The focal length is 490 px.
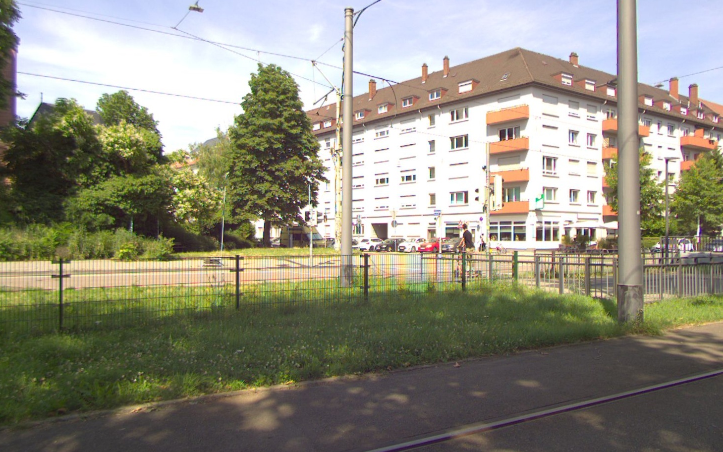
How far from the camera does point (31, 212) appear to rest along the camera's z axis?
30202mm

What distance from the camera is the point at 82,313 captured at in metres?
8.06

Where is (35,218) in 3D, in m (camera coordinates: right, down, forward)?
(-20.95, -0.46, 30.52)

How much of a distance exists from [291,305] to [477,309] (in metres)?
3.30

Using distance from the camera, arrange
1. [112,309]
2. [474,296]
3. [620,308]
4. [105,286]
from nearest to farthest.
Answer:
[620,308]
[112,309]
[474,296]
[105,286]

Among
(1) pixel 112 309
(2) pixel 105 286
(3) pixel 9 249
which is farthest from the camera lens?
(3) pixel 9 249

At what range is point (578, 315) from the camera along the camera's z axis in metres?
8.49

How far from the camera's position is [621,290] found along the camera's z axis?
781 centimetres

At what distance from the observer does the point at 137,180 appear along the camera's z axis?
96.4ft

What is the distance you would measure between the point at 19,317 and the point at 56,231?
2275 centimetres

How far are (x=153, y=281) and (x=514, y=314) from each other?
11.4m

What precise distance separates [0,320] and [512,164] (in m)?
46.3

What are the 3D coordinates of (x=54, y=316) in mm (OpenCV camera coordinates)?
(-5036, 1425, 7796)

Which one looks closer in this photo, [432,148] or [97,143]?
[97,143]

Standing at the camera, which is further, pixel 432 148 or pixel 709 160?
pixel 432 148

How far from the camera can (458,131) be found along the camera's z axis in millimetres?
52411

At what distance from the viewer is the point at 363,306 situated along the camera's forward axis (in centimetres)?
882

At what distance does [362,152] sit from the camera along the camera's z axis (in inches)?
2460

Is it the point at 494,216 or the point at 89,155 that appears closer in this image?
the point at 89,155

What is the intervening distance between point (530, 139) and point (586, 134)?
1016 cm

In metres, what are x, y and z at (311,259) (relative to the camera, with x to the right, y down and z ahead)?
(-3.01, 1.96, 29.27)

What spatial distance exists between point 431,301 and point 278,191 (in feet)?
108

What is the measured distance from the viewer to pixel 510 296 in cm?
990
